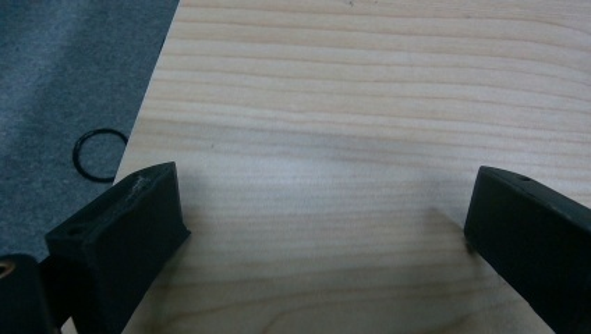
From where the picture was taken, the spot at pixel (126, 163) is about 4.3 inches away.
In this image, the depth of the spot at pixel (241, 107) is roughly 4.7 inches.
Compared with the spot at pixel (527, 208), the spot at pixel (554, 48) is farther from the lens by 2.7 inches.
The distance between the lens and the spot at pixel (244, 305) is 3.5 inches.
